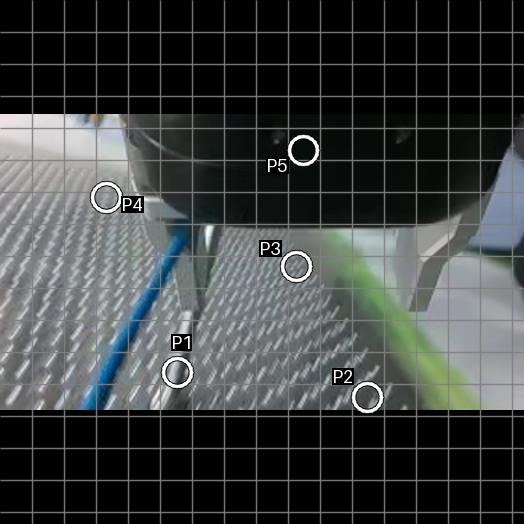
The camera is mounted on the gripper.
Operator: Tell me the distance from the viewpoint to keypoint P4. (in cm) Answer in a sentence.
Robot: It's about 55.3 cm away.
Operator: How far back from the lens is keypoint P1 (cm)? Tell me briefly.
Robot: Close to 26.1 cm.
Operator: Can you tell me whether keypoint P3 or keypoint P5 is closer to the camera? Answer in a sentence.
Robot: Keypoint P5 is closest.
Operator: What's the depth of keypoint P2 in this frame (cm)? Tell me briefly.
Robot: 31.9 cm or so.
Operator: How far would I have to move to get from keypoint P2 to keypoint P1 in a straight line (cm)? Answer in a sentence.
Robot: My estimate is 11.8 cm.
